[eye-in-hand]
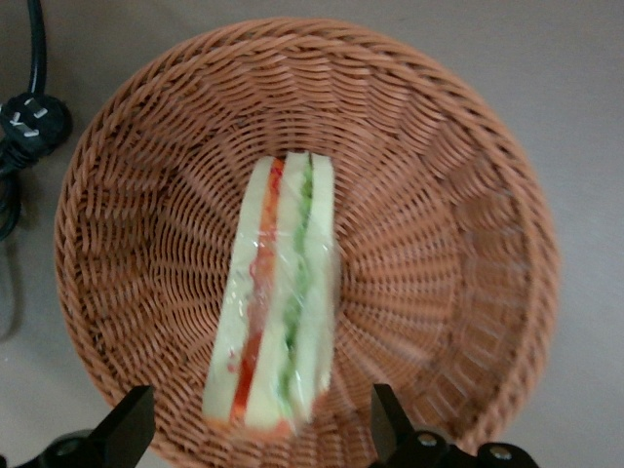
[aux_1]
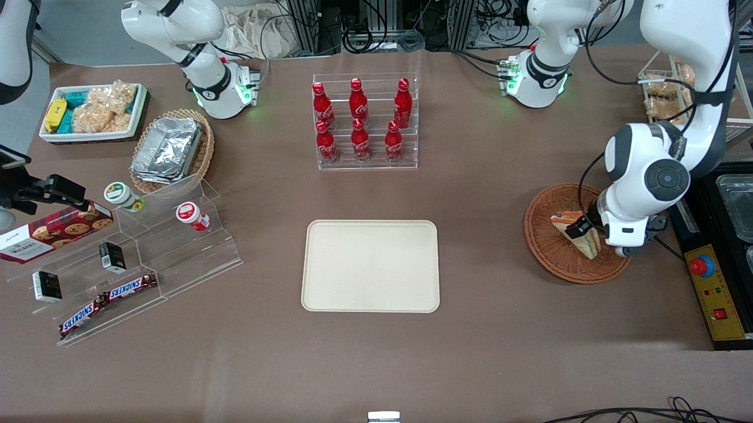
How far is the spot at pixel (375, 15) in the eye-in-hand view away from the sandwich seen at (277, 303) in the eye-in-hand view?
about 18.8 cm

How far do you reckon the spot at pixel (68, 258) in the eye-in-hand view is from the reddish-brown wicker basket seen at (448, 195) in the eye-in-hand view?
about 23.1 cm

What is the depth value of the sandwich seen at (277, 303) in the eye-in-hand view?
about 18.9 cm

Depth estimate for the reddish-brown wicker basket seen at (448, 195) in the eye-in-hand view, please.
about 22.9 cm

